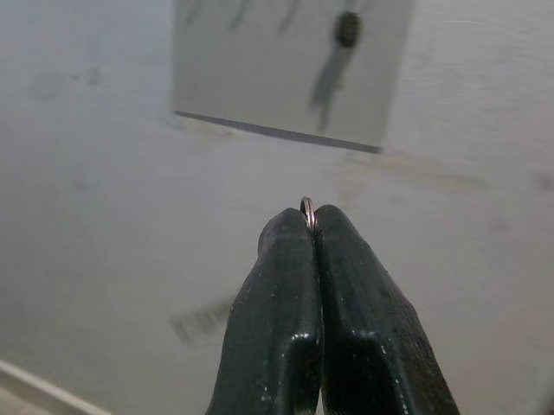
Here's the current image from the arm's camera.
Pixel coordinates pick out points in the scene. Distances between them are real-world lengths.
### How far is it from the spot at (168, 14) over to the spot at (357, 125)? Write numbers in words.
eleven inches

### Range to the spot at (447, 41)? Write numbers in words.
fourteen inches

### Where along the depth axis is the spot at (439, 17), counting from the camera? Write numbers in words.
fourteen inches

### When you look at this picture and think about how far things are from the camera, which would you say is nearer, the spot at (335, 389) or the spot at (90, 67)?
the spot at (335, 389)

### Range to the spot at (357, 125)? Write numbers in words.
sixteen inches

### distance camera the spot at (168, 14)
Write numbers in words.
seventeen inches

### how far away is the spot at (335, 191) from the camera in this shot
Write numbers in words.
seventeen inches

